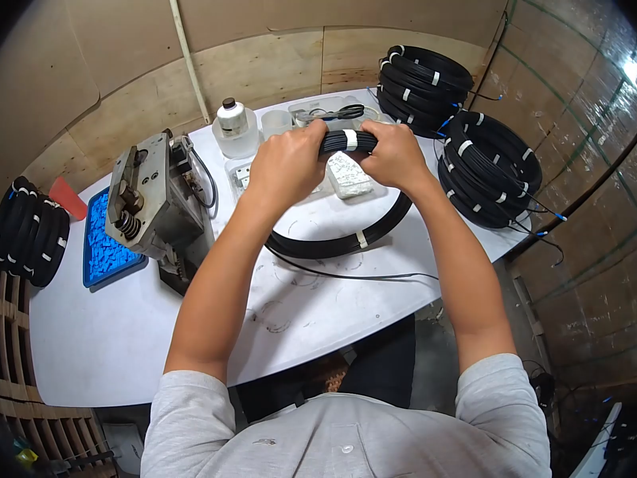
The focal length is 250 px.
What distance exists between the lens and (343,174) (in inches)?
23.15

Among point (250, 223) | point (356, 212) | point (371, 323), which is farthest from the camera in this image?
point (356, 212)

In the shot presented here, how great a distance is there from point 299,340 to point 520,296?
1513 millimetres

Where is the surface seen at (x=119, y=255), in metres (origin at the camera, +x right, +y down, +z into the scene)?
(-0.507, 0.041, 0.472)

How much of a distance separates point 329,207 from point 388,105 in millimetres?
411

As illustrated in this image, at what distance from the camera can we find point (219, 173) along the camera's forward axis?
62.1 centimetres

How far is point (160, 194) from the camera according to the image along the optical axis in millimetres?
312

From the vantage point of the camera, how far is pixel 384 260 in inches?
20.18

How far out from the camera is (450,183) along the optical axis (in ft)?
1.828

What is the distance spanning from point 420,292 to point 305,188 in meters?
0.340

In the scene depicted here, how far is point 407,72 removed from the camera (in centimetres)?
51.4

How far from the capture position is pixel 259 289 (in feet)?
1.571

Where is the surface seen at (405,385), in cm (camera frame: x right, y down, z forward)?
(23.0, 38.9, 53.8)

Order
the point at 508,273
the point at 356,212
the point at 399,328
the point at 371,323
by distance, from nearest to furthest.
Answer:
the point at 371,323, the point at 356,212, the point at 399,328, the point at 508,273

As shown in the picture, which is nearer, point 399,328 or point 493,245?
point 493,245

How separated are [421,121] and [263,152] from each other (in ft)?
1.816

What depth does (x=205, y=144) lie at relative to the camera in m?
0.644

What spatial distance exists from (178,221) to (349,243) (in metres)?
0.367

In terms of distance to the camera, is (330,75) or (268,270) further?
(330,75)

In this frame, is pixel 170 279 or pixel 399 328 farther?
pixel 399 328

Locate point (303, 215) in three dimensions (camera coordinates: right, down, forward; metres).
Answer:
(-0.034, -0.054, 0.562)

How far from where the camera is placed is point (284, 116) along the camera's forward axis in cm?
62.4

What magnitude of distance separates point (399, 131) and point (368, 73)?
0.806 meters
